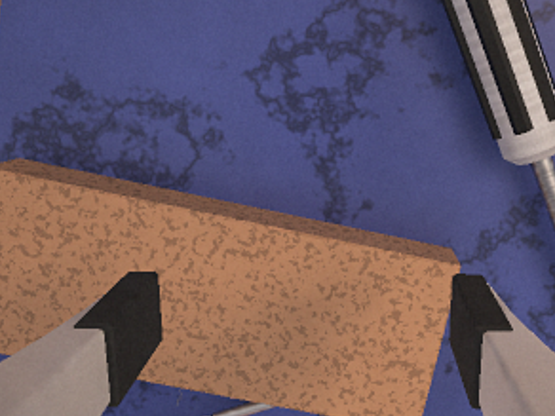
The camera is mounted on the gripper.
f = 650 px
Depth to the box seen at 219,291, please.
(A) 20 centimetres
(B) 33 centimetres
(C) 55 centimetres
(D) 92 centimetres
(A) 20 centimetres

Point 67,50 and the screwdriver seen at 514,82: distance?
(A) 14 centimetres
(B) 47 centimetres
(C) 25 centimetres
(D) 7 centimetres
(A) 14 centimetres

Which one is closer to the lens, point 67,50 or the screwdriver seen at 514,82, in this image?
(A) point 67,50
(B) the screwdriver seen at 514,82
(B) the screwdriver seen at 514,82

